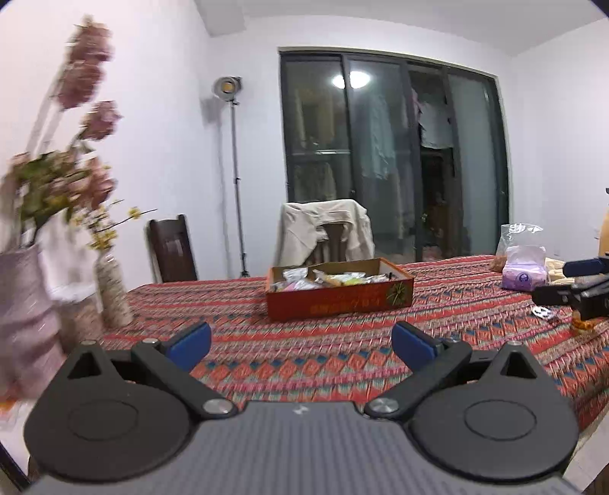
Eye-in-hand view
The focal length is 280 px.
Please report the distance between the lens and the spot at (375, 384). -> Maybe 35.5 centimeters.
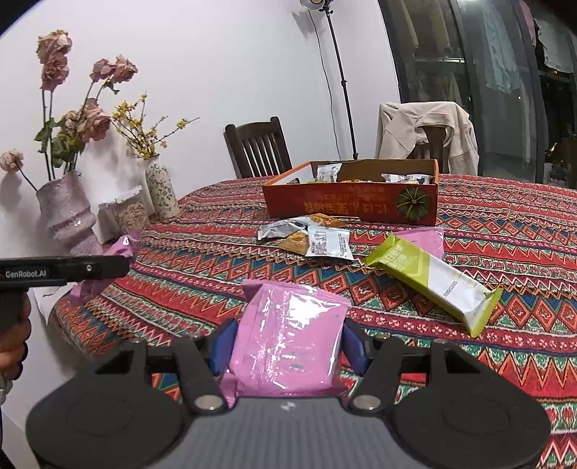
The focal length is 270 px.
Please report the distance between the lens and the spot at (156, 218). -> Maybe 73.7 centimeters.
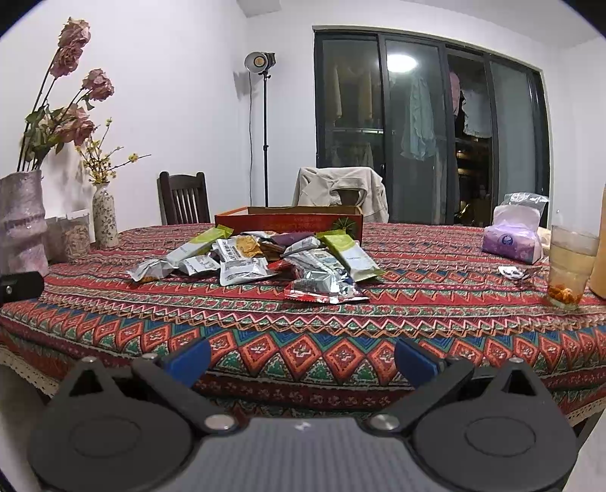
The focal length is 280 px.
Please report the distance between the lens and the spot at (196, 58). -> Maybe 116.4 centimeters.
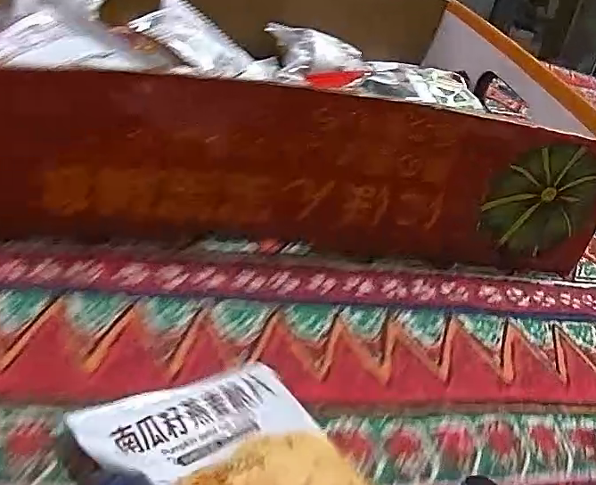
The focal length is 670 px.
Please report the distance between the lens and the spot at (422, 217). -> Maybe 26.0 centimeters.
